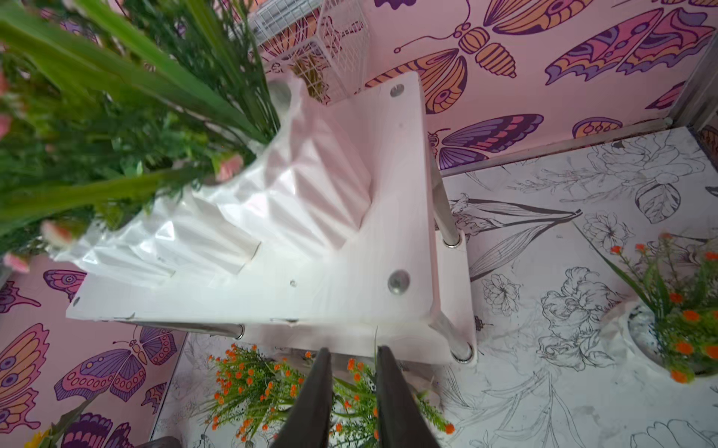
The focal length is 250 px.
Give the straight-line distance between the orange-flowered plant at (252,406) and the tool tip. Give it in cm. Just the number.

37.3

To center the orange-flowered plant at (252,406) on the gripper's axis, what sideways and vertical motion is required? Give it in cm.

14.7 to the left, 30.7 down

